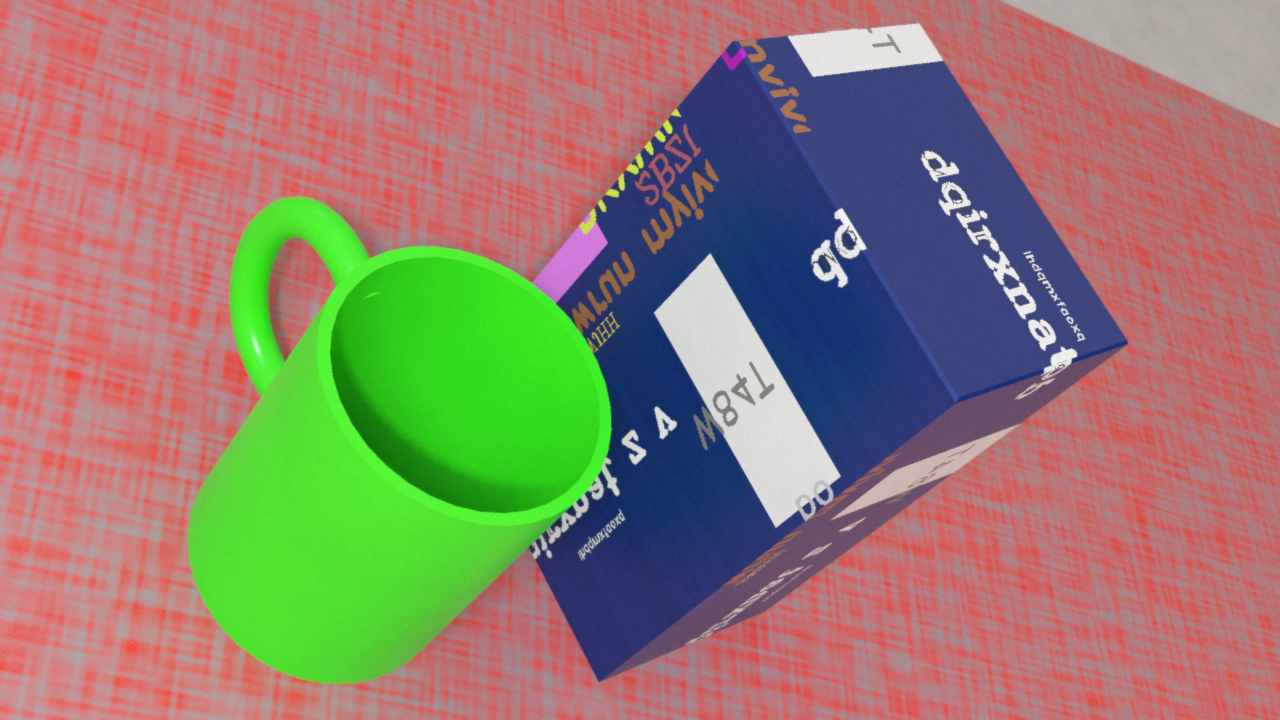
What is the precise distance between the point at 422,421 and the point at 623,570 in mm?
66

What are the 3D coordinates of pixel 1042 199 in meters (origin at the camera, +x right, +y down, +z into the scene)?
(0.169, -0.067, 0.701)

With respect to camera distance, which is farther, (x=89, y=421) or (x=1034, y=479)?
(x=1034, y=479)

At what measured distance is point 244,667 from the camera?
0.410 metres

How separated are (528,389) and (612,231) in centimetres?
4.5

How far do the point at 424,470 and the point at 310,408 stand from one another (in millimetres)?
97

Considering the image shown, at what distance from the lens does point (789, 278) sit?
377 mm

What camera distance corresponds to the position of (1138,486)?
0.631 m

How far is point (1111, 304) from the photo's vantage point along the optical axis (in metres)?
0.686

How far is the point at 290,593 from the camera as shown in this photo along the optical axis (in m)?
0.389

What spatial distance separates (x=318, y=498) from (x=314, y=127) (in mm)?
184

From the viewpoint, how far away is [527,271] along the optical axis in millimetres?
528

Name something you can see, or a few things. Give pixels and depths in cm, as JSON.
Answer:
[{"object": "mug", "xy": [429, 408], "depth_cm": 43.7}]

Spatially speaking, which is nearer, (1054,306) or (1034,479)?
(1054,306)

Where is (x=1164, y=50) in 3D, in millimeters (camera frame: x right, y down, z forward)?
(725, -428, 2305)

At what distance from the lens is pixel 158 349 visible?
445 mm

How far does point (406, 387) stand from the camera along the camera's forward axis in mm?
433
